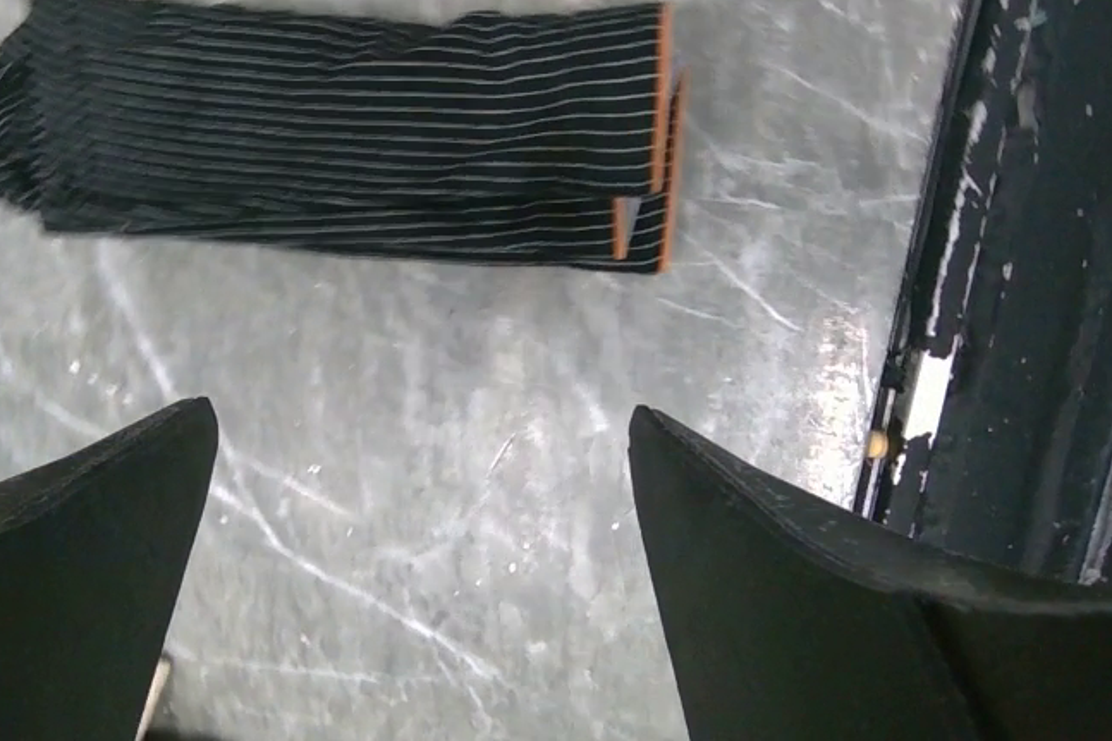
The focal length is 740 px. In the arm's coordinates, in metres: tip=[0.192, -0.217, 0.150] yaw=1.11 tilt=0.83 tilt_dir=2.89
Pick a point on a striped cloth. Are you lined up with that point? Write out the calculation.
Striped cloth: pixel (464, 140)
Going straight down, the gripper lands at: (518, 352)
Gap right in the picture ≈ -0.015 m
Gap up in the picture ≈ 0.075 m
Picture right, in the arm's axes = (cos(yaw), sin(yaw)) = (cos(1.11), sin(1.11)) = (0.445, 0.896)
Picture up, in the arm's axes = (-sin(yaw), cos(yaw)) = (-0.896, 0.445)
Move = gap right × picture right + gap up × picture up = -0.015 × (0.445, 0.896) + 0.075 × (-0.896, 0.445) = (-0.074, 0.020) m
Goal = tip + move = (0.192, -0.217) + (-0.074, 0.020) = (0.118, -0.197) m
Length of the move = √((-0.074)² + 0.020²) = 0.077 m
Lined up (within 0.02 m)? 0.077 ≥ 0.02, so no
